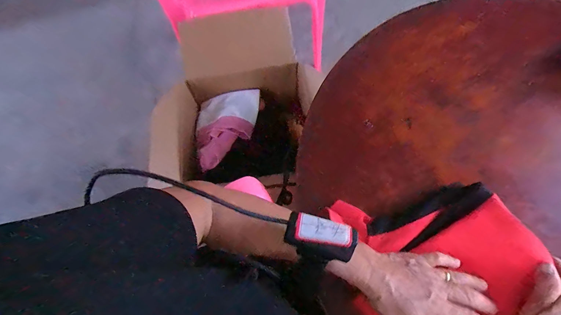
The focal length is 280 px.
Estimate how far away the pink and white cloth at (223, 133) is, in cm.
78.4
